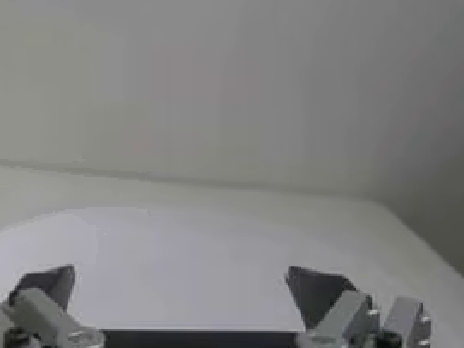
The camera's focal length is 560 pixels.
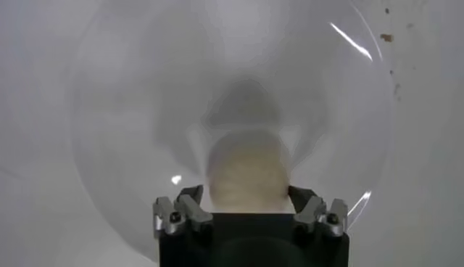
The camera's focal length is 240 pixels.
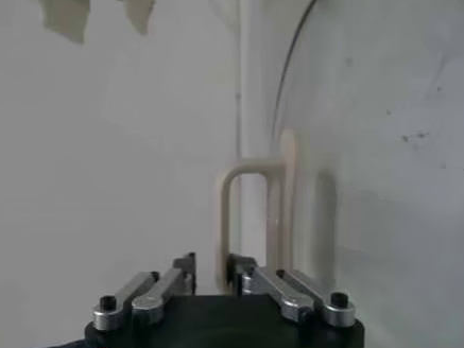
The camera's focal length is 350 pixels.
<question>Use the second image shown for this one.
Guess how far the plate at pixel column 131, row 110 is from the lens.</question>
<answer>0.234 meters.</answer>
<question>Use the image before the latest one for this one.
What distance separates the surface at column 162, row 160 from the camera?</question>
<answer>0.242 meters.</answer>
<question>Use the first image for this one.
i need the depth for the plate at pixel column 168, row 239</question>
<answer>0.464 meters.</answer>
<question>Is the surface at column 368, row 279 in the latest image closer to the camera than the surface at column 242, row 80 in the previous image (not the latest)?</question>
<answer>Yes.</answer>
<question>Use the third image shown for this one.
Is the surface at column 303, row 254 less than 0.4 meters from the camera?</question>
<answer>Yes.</answer>
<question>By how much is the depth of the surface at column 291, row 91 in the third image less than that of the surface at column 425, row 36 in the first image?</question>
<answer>0.343 meters.</answer>
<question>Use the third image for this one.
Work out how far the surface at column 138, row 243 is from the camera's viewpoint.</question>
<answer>0.609 meters.</answer>
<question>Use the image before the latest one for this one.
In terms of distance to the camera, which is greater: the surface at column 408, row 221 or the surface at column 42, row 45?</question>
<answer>The surface at column 408, row 221.</answer>
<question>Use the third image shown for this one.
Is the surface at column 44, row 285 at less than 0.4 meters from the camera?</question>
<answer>No.</answer>
